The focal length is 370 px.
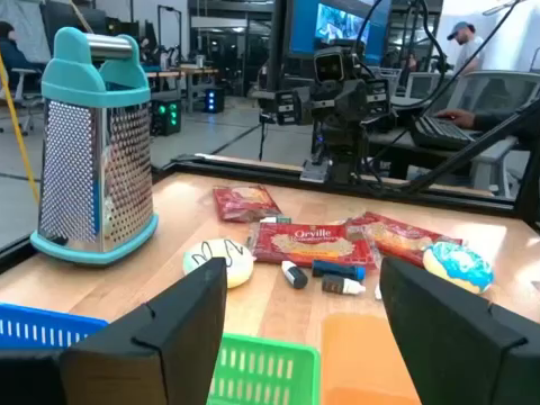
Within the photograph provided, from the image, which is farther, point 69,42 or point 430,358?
point 69,42

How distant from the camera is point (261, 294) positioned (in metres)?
0.415

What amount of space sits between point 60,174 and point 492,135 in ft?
2.298

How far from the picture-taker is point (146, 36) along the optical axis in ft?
16.339

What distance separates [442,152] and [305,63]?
0.531m

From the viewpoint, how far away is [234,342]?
267 millimetres

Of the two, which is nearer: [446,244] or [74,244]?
[74,244]

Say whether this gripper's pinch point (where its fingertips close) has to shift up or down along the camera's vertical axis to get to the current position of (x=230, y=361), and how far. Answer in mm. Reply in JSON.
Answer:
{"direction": "down", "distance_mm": 100}

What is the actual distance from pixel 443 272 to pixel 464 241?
185 millimetres

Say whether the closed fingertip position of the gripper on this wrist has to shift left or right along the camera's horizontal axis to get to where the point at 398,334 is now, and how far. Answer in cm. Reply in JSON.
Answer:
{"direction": "right", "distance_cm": 2.4}

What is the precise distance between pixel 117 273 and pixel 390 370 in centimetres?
31.6

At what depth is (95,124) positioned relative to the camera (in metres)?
0.376

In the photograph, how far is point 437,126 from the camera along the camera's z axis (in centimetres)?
107.4

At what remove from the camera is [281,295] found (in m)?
0.418

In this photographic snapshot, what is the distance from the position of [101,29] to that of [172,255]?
4.738 m

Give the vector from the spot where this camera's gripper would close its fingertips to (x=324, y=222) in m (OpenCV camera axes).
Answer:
(0.082, 0.013, 0.508)

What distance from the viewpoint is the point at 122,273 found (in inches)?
16.99

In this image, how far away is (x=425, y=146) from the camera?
3.162 ft

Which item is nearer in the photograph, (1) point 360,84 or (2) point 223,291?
(2) point 223,291

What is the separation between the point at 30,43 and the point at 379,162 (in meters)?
5.048

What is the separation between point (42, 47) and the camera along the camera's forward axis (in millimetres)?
4428

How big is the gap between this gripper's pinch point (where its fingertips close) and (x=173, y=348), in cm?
5.3

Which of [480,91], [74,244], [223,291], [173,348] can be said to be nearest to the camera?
[173,348]

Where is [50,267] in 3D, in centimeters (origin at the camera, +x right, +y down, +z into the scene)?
(-26.3, 7.7, 43.1)

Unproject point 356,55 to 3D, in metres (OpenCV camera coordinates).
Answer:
(0.146, -0.249, 0.619)

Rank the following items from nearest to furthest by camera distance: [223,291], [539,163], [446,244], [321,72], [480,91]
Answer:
[223,291] → [446,244] → [321,72] → [539,163] → [480,91]

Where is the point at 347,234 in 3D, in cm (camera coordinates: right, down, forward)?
(11.4, 4.8, 54.1)
